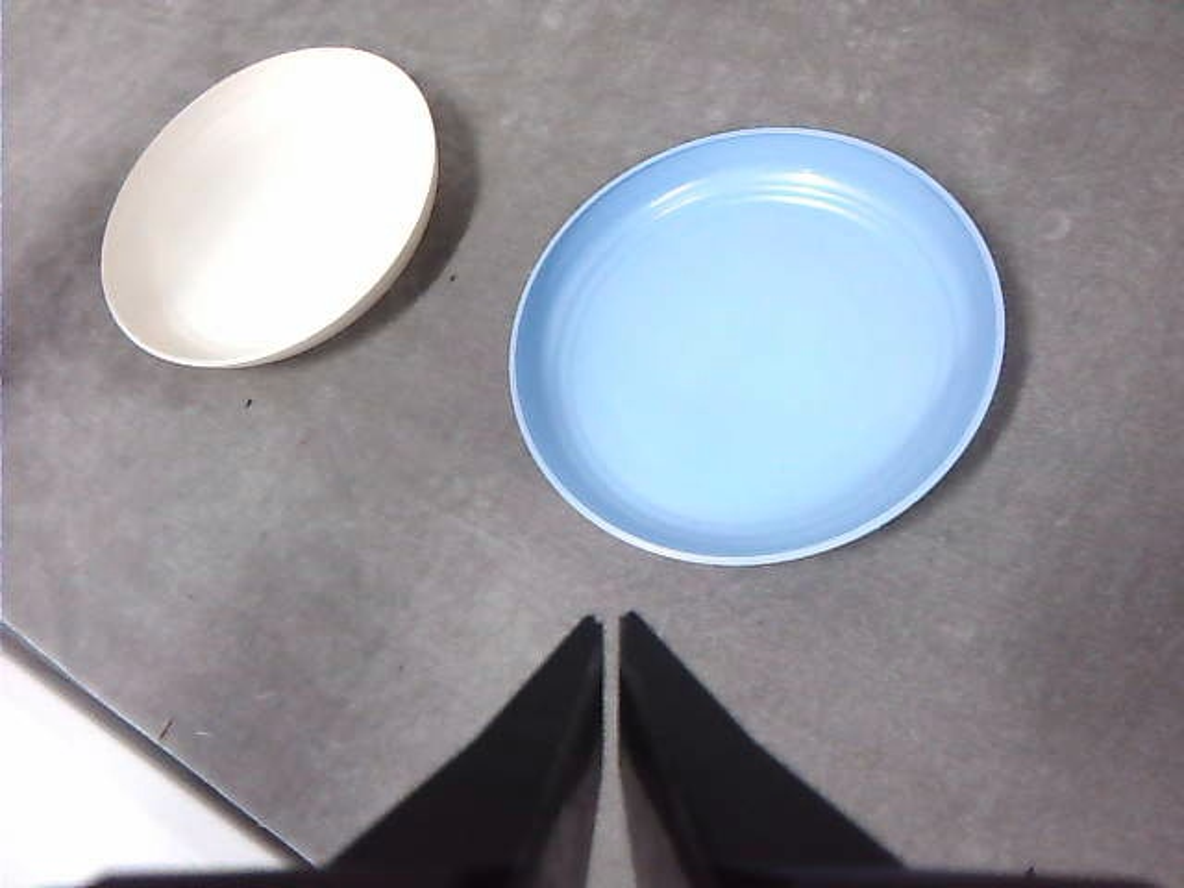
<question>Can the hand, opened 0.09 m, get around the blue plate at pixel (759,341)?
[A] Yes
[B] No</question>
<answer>B</answer>
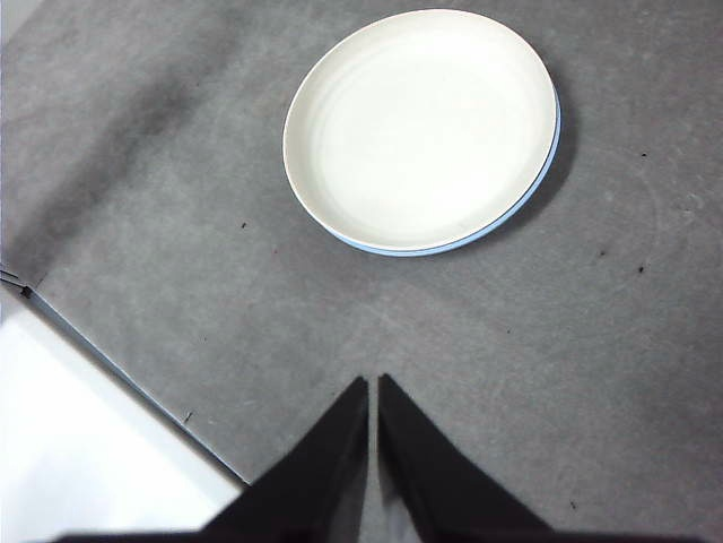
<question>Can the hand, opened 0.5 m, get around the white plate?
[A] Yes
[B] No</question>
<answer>A</answer>
